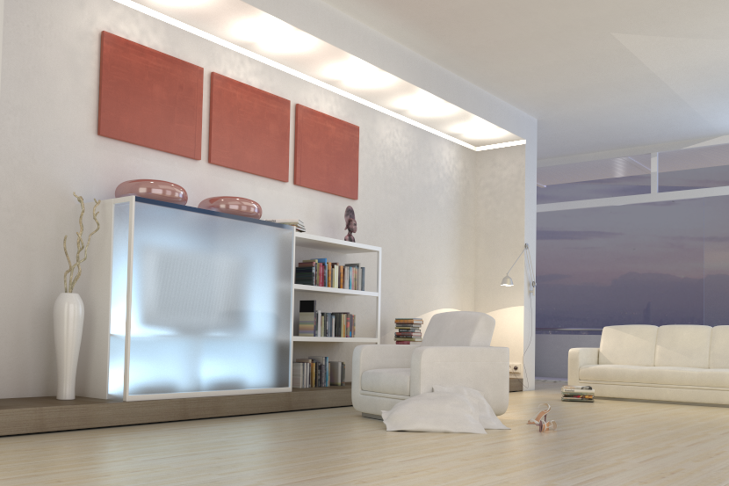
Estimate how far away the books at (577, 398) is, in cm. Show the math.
Edges: (561, 398), (593, 398)
Physical size ≈ 35.1 cm
Apparent size = 593 − 561 = 32 px
Focal length ≈ 780 px
Distance from the camera = focal length × physical size ÷ apparent size = 780 × 35.1 ÷ 32 = 855.6 cm
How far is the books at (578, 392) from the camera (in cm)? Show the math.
Edges: (561, 392), (594, 392)
Physical size ≈ 35.2 cm
Apparent size = 594 − 561 = 33 px
Distance from the camera = focal length × physical size ÷ apparent size = 780 × 35.2 ÷ 33 = 832.0 cm
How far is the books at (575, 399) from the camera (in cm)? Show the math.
Edges: (561, 399), (593, 399)
Physical size ≈ 35.3 cm
Apparent size = 593 − 561 = 32 px
Distance from the camera = focal length × physical size ÷ apparent size = 780 × 35.3 ÷ 32 = 860.4 cm
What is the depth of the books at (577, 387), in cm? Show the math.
Edges: (561, 388), (592, 387)
Physical size ≈ 33.0 cm
Apparent size = √((592 − 561)² + (388 − 387)²) = 31 px
Distance from the camera = focal length × physical size ÷ apparent size = 780 × 33.0 ÷ 31 = 830.3 cm
